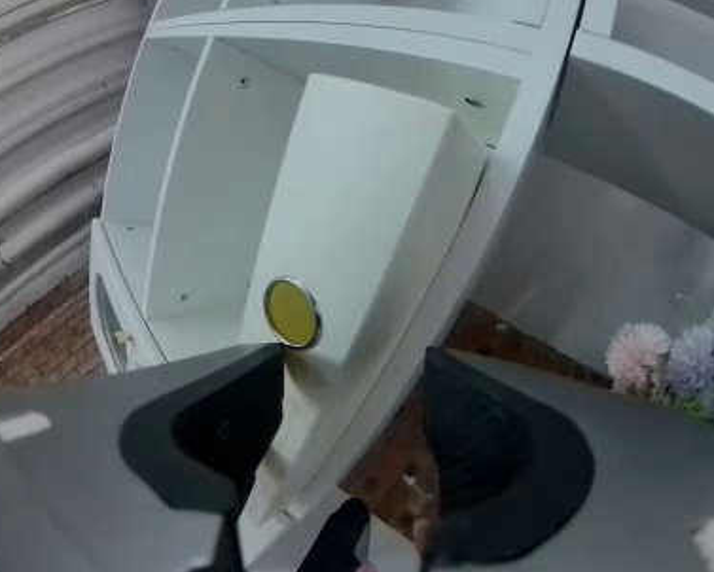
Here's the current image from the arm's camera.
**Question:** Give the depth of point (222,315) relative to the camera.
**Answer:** The image puts point (222,315) at a depth of 0.444 m.

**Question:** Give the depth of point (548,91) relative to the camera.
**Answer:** The image puts point (548,91) at a depth of 0.091 m.

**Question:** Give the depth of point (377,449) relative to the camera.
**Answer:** The image puts point (377,449) at a depth of 0.670 m.

